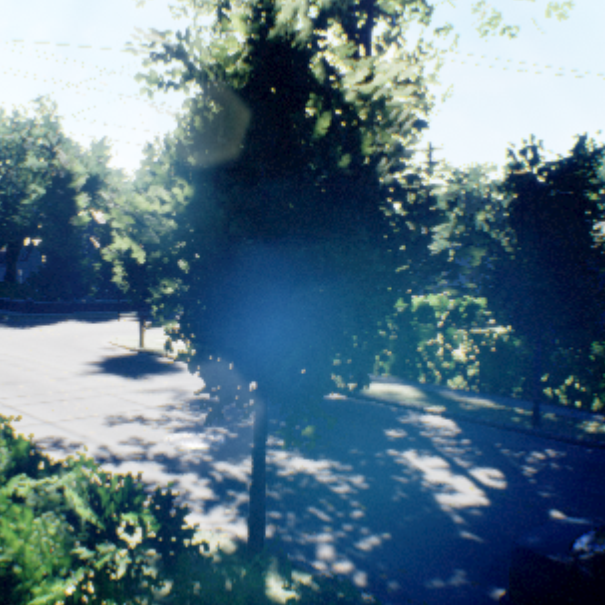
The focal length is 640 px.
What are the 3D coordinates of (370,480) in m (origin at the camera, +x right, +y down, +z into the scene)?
(0.99, 2.84, 10.96)

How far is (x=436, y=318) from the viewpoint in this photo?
4163cm

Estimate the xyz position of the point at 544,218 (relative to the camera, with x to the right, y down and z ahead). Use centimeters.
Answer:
(492, -183, 1425)

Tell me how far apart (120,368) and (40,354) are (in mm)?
4069

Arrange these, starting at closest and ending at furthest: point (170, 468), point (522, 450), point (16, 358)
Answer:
point (170, 468) < point (522, 450) < point (16, 358)

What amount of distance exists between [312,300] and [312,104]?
1857 mm

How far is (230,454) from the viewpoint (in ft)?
38.5

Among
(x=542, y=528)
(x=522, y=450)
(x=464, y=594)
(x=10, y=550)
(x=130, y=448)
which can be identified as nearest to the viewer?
(x=10, y=550)

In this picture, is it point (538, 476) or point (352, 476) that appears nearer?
point (352, 476)

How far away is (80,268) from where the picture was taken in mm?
39732

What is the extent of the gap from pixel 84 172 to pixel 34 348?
84.7 ft

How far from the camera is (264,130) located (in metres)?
6.79

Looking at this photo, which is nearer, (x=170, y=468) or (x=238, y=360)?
(x=238, y=360)

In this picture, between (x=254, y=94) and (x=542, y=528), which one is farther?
(x=254, y=94)

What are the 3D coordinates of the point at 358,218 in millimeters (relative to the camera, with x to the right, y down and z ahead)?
(509, -859, 6477)

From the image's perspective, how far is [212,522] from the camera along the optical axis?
28.3 ft

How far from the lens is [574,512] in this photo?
10277 mm

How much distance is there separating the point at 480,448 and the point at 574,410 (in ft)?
16.8

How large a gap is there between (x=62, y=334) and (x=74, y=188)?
1537cm

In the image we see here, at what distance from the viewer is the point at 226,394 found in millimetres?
6830

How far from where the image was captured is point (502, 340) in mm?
18736

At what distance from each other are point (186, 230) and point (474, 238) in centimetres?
313

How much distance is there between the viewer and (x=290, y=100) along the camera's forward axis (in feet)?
21.5
